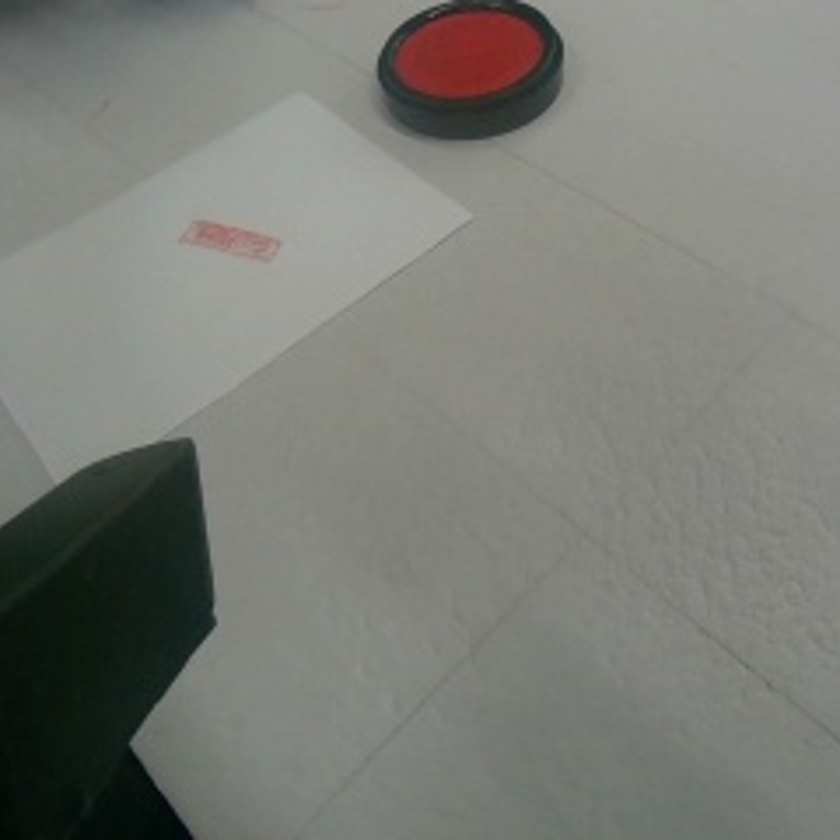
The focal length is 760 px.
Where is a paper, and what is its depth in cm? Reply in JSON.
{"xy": [141, 309], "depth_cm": 24.1}
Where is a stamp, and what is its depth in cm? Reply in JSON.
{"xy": [208, 236], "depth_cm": 25.7}
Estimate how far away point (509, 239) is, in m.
0.245
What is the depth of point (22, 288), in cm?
25.1
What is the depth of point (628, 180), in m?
0.255
